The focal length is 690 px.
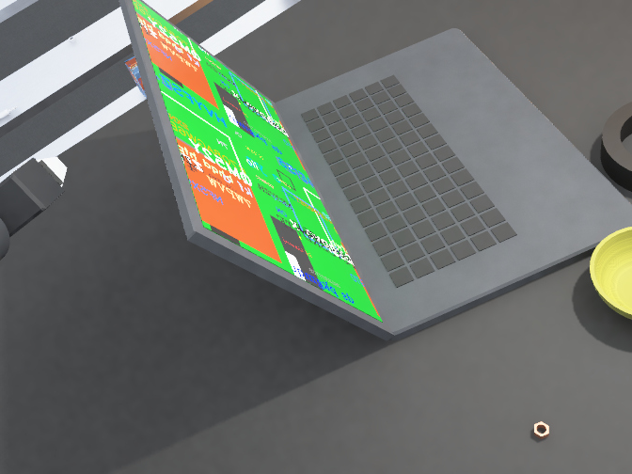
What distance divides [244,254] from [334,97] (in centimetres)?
36.7

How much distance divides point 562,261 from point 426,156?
172 mm

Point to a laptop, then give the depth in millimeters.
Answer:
(373, 178), 657 millimeters

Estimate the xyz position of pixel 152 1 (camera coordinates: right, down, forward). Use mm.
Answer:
(-338, -488, 1422)

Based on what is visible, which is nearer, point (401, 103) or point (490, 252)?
point (490, 252)

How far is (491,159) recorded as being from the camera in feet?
2.090

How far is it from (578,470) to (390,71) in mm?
463

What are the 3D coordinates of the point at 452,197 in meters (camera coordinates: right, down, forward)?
(0.124, -0.035, 0.617)

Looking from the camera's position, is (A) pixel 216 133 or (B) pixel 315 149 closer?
(A) pixel 216 133

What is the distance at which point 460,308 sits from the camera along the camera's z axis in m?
0.548

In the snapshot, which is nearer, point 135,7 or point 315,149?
point 135,7

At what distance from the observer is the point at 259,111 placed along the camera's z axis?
0.695 meters

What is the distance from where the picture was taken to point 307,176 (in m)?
0.666

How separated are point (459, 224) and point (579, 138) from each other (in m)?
0.154

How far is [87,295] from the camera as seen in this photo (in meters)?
0.668

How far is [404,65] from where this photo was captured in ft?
2.489

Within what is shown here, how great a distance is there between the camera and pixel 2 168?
2127mm

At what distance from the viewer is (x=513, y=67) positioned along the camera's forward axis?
2.397 ft
